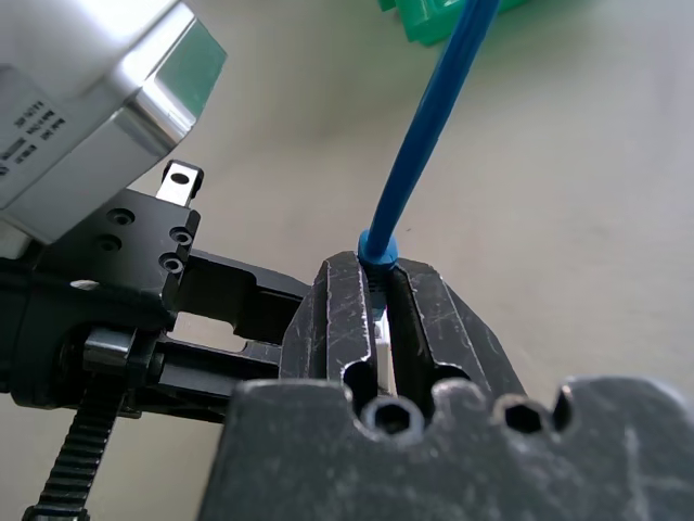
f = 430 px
<question>What distance is the spot at pixel <22, 178> from the camera at, in cm?</question>
<answer>6.8 cm</answer>
<question>The spot at pixel <167, 221> — depth, in cm?</question>
<answer>11.0 cm</answer>
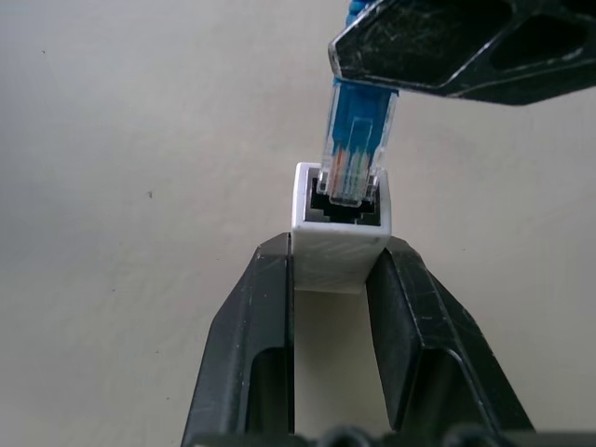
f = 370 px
<question>What distance is the spot at pixel <241, 117> from the camera at, in cm?</question>
<answer>12.9 cm</answer>
<question>The spot at pixel <404, 270> — depth, in cm?</question>
<answer>7.7 cm</answer>
